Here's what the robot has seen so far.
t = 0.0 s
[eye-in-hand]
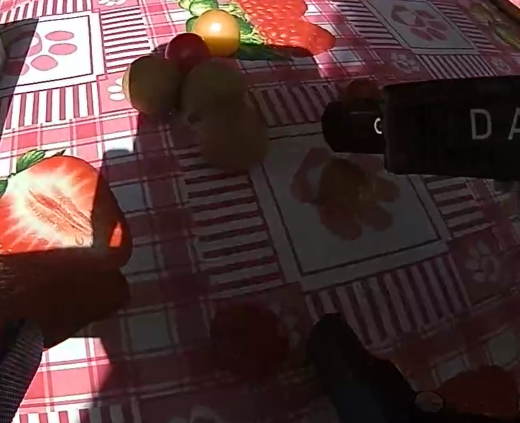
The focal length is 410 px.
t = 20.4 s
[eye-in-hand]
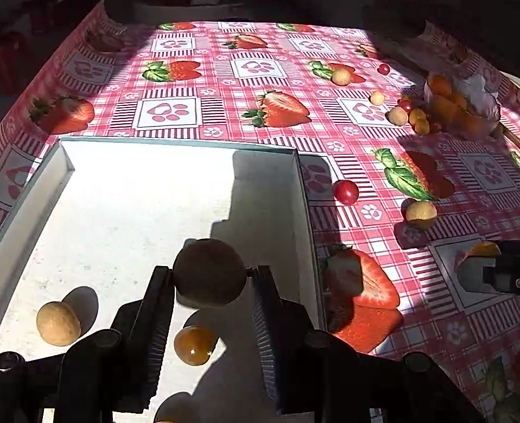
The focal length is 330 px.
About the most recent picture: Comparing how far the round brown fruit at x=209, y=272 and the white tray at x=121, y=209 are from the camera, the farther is the white tray.
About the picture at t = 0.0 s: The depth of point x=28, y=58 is 180 mm.
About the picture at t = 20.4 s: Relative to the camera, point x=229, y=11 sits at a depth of 1512 mm.
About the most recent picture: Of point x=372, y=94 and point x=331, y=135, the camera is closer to point x=331, y=135.
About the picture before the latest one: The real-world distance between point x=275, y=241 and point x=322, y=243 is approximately 18 mm.
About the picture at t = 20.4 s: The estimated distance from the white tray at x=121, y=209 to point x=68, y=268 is 64 mm.
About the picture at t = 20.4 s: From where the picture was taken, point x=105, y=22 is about 521 mm away.
